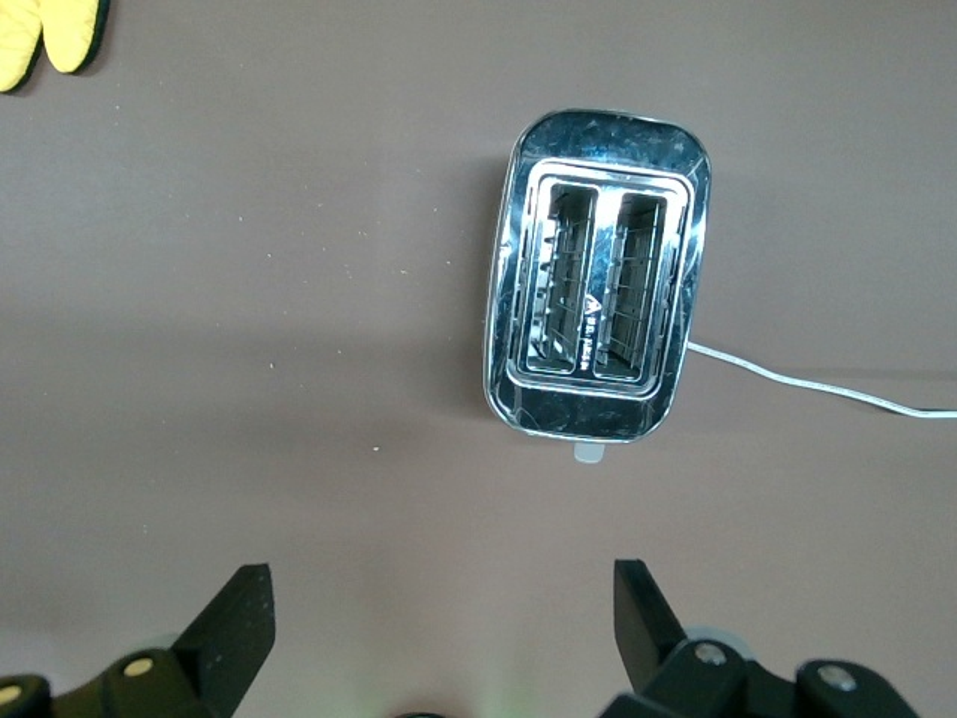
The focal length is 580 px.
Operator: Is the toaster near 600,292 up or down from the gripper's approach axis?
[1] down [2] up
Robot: [2]
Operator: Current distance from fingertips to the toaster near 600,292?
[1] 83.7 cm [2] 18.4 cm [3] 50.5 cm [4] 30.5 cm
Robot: [4]
